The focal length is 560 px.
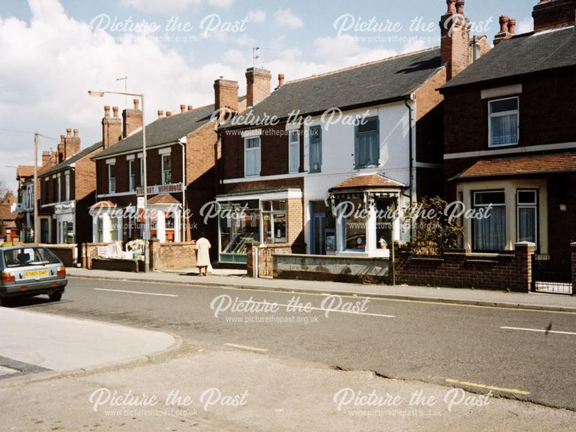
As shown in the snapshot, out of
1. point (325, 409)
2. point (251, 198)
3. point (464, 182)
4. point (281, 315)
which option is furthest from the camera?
point (251, 198)

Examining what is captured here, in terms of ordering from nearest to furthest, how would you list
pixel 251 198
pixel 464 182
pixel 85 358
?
pixel 85 358 → pixel 464 182 → pixel 251 198

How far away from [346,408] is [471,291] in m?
10.1

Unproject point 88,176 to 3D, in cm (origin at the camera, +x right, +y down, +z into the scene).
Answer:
(-1531, -303, 4312)

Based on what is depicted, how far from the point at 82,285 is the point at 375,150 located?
12.6 metres

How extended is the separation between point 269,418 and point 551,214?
50.5ft

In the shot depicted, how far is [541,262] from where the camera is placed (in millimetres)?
18327

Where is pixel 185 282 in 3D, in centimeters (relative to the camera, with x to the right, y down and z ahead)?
(-378, 246, 2076)

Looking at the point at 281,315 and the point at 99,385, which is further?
the point at 281,315

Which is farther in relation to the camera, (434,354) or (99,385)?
(434,354)

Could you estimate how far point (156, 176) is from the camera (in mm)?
33640

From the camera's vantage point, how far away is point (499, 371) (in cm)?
713

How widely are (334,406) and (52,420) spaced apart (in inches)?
113

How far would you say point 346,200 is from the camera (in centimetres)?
2300

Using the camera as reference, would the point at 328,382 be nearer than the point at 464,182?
Yes

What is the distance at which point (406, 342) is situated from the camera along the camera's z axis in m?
9.02

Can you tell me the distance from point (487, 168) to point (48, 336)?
1497cm

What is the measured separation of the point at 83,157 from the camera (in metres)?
43.7

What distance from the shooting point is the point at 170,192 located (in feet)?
106

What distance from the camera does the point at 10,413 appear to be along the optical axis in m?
5.81

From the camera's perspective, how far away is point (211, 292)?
57.5ft

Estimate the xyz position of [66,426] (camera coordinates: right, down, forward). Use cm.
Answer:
(-214, 203, 542)

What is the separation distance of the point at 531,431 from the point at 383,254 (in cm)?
1690
